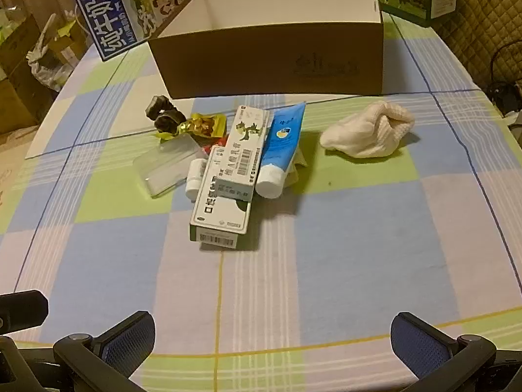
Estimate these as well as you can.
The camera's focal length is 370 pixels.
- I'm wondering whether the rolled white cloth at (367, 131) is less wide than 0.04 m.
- no
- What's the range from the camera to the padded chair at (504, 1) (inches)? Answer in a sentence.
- The padded chair at (504, 1) is at a depth of 26.0 in.
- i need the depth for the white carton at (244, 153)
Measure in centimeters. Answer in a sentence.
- The z-distance from the camera to the white carton at (244, 153) is 37.7 cm.
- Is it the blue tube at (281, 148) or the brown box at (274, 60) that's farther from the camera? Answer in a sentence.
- Comparing how far the blue tube at (281, 148) and the brown box at (274, 60) are from the camera, the farther is the brown box.
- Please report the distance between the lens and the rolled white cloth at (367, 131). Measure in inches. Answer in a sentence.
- In this image, the depth of the rolled white cloth at (367, 131) is roughly 15.4 in.
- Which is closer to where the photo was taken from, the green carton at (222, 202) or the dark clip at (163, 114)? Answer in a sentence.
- For the green carton at (222, 202) versus the dark clip at (163, 114), closer to the camera is the green carton.
